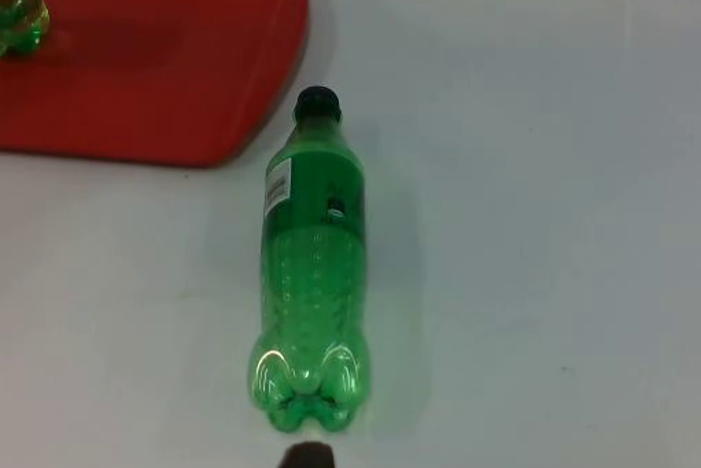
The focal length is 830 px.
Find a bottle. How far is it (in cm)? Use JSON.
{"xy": [309, 363], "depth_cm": 40.7}
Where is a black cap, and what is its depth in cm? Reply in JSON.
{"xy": [317, 102], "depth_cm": 54.6}
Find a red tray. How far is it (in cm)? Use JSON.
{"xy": [169, 54], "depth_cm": 64.5}
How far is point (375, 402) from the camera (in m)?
0.451
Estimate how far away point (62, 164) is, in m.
0.574
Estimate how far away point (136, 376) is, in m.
0.464
